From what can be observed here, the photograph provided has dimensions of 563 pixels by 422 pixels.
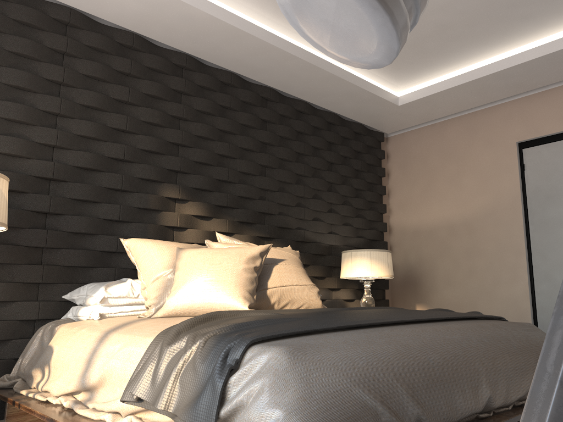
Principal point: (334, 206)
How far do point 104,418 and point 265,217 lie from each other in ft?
7.75

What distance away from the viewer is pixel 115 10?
3.06m

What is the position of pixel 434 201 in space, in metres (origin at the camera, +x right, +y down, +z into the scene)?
(1.01, -0.05, 4.93)

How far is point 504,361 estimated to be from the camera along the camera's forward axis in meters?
1.91

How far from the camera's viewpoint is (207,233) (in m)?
3.50

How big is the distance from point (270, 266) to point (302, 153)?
1883 mm

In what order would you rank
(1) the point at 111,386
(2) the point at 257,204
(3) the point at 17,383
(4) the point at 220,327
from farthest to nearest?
(2) the point at 257,204
(3) the point at 17,383
(1) the point at 111,386
(4) the point at 220,327

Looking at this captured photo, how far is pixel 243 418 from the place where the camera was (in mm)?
1225

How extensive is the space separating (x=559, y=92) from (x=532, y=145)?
1.63 ft

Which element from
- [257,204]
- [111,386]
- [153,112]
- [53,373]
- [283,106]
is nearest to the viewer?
[111,386]

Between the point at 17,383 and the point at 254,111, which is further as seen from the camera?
the point at 254,111

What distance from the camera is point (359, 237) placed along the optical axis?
15.8 ft

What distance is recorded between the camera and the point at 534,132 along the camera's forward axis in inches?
169

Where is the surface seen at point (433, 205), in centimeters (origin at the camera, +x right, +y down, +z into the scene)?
(101, -1, 493)

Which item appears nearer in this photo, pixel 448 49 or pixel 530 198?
pixel 448 49

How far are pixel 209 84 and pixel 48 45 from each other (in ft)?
3.60

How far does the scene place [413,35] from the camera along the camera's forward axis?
12.2ft

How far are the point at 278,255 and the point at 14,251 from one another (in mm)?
1419

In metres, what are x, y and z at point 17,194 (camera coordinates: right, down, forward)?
(-1.76, -0.06, 2.69)

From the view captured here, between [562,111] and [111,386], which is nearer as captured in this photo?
[111,386]

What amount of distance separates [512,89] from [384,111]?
1.17 metres

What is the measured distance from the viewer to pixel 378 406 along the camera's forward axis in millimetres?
1291

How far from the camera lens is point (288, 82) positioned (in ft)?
13.4
